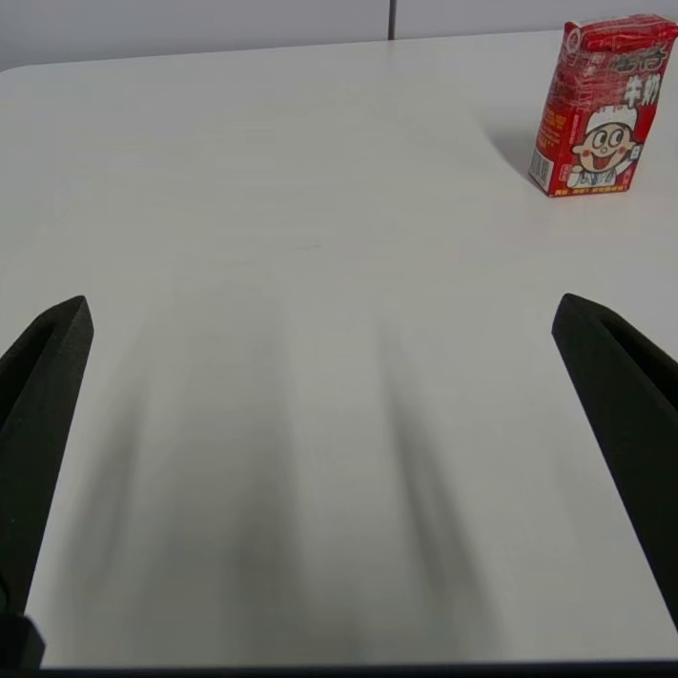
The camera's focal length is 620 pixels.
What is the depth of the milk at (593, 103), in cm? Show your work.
True size ≈ 5.6 cm
Endpoints: (548, 92), (653, 118)
Size in the image = √((653 − 548)² + (118 − 92)²) = 108 px
Depth = focal length × true size ÷ size in the image = 620 × 5.6 ÷ 108 = 32.1 cm
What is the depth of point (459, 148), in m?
0.402
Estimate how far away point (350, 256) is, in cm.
31.8
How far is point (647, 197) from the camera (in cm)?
34.4
